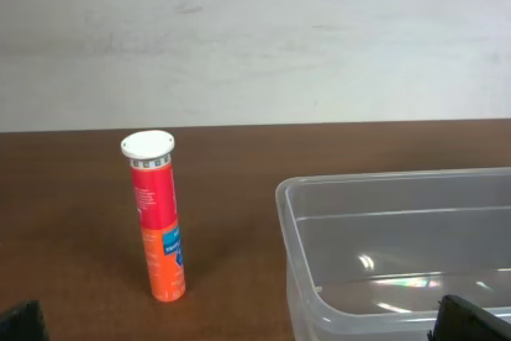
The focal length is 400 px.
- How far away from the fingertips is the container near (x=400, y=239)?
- Roughly 10.3 in.
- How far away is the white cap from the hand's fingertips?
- Roughly 7.4 in.
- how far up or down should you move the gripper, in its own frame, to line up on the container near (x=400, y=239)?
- Down by 4.5 in.
